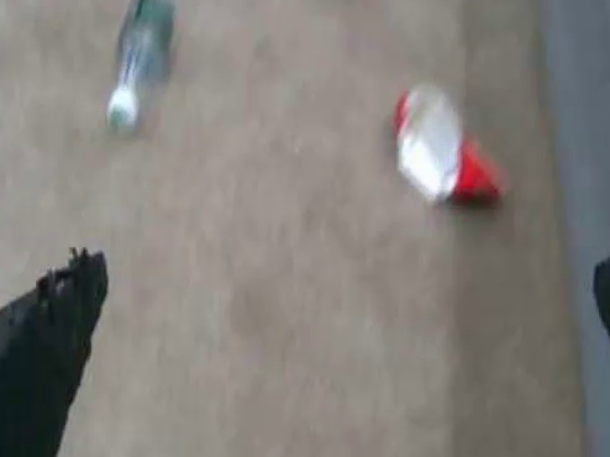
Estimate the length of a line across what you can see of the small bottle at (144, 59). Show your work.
True span ~ 6.7 cm
Edges: (117, 56), (169, 63)
Apparent span = sqrt((169 - 117)**2 + (63 - 56)**2) = 52 px
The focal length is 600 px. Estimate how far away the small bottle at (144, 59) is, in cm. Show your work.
Depth = focal length * true span / apparent span = 600 * 6.7 / 52 = 77.3 cm
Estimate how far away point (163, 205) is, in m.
0.66
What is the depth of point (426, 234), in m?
0.71
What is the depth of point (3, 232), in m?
0.61
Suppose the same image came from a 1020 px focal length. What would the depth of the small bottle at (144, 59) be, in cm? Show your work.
Depth = focal length * true span / apparent span = 1020 * 6.7 / 52 = 131.4 cm
